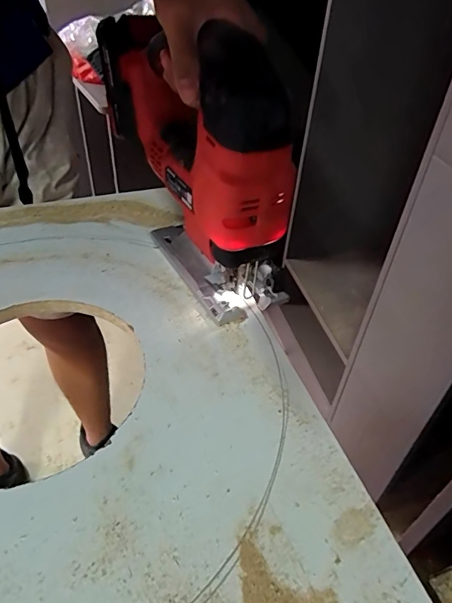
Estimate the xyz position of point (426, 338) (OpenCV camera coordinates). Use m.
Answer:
(0.359, 0.067, 0.774)

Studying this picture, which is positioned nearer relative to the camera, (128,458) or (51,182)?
(128,458)

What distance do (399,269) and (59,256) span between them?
0.616 meters

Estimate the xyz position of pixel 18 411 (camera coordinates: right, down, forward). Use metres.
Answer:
(-0.569, 0.301, 1.185)

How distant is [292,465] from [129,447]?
110 millimetres

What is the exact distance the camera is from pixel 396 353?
83.4cm

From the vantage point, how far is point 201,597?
230 millimetres

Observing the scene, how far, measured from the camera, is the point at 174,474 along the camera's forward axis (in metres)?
0.280

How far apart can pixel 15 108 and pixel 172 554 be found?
505mm

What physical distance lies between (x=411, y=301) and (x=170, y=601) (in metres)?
0.697

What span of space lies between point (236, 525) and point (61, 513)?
10.5 centimetres

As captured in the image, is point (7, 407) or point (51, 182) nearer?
point (51, 182)

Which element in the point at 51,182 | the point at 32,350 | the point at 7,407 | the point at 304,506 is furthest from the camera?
the point at 32,350

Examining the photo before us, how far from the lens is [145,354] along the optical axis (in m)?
0.351

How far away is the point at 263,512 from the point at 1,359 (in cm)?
123.0

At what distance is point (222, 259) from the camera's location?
0.356m

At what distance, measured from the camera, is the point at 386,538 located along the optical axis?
25.6cm

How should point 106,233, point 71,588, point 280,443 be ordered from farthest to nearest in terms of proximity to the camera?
1. point 106,233
2. point 280,443
3. point 71,588

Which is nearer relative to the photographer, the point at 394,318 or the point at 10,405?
the point at 394,318

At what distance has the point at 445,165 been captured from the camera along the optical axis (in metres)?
0.659

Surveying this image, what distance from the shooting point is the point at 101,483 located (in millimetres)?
272

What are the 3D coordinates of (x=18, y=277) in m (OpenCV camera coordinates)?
(-0.199, -0.023, 0.414)

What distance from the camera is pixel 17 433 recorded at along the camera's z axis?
113.9cm
